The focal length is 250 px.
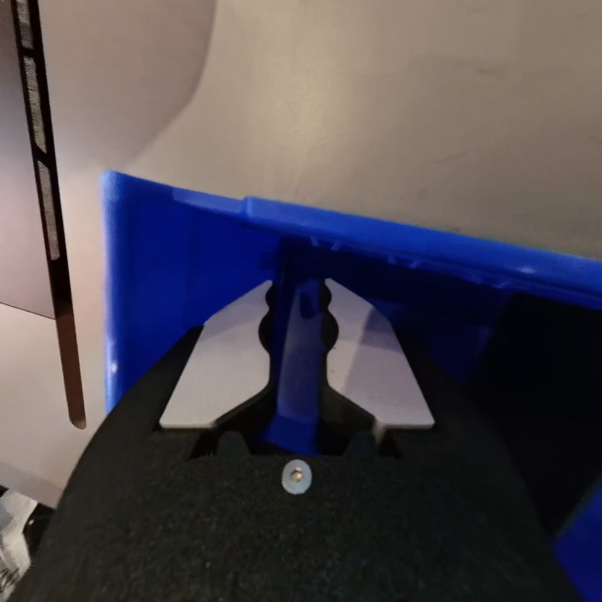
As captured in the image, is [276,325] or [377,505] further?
[276,325]

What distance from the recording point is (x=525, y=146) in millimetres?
118

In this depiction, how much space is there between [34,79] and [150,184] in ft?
0.680

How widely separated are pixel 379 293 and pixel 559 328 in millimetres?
77

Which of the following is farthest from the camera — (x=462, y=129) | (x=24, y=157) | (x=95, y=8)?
(x=24, y=157)

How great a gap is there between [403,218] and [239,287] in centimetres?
9.6

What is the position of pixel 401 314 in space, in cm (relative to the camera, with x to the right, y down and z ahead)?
(6.0, 0.8, 15.1)

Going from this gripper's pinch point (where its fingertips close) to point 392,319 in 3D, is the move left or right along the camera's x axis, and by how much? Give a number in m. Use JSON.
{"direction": "right", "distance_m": 0.057}

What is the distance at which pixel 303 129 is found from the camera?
0.450 ft

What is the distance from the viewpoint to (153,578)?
0.038 m

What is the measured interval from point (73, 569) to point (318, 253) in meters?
0.141

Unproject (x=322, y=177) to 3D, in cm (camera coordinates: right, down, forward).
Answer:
(1.2, -6.9, 14.2)

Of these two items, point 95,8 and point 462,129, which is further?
point 95,8

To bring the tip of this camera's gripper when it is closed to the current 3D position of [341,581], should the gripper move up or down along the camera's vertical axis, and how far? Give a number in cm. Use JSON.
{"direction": "down", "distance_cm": 5.1}

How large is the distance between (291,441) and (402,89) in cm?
23.4

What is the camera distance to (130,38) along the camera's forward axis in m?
0.143

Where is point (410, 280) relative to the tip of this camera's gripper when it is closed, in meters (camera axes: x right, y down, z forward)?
(0.064, -0.002, 0.001)

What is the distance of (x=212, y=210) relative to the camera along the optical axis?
6.5 cm

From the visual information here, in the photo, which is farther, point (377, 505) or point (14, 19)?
point (14, 19)

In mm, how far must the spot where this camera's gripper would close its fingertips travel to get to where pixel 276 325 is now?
42

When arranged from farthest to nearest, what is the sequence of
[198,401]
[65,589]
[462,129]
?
[462,129]
[198,401]
[65,589]

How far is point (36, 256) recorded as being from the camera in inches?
8.03

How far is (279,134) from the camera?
5.53 inches

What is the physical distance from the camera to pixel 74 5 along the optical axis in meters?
0.145

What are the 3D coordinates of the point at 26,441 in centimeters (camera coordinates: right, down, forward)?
(-30.9, 15.8, 28.5)

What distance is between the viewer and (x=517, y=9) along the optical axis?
0.350 ft

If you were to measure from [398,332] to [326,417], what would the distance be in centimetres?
3.9
